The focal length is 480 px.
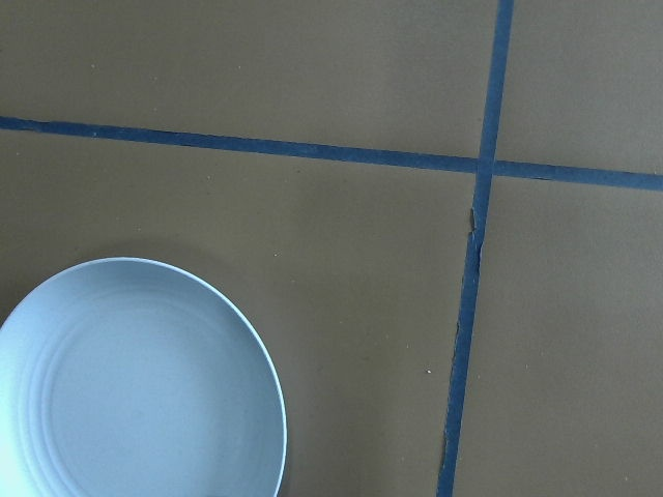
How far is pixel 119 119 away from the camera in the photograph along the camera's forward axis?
0.361 metres

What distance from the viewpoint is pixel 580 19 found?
0.316 meters

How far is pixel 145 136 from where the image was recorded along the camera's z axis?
358 mm

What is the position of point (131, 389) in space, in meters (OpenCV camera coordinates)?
(-0.147, 0.104, 0.349)

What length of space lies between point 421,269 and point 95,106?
0.273 metres

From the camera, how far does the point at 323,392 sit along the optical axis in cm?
33.4

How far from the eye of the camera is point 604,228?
31.0 centimetres

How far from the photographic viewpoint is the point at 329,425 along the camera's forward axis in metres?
0.333

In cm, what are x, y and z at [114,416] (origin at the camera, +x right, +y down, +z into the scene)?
(-16.0, 12.4, 35.0)

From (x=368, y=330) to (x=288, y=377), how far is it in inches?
2.59

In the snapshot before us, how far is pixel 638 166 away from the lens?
308 mm

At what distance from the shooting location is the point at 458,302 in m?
0.322

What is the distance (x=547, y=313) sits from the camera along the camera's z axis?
1.031 feet

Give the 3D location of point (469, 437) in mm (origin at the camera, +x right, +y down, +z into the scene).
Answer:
(91, 127, 319)

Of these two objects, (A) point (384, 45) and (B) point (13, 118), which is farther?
(B) point (13, 118)

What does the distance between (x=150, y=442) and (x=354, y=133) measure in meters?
0.266

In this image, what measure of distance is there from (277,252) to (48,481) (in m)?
0.236

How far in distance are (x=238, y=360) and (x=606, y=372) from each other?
243 mm

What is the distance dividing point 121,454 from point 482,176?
0.324 metres

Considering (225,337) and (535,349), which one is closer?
(535,349)

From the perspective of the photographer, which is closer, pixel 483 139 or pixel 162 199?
pixel 483 139
